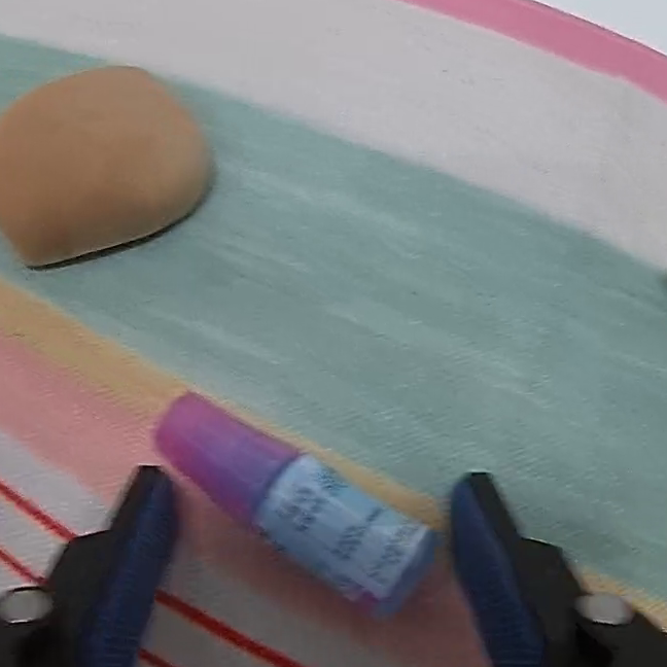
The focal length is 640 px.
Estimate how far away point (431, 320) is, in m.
0.146
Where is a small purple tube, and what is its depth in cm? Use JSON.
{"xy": [374, 554], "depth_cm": 10.1}
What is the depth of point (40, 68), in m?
0.196
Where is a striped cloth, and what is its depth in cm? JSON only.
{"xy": [459, 191], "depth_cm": 16.5}
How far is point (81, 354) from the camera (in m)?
0.141
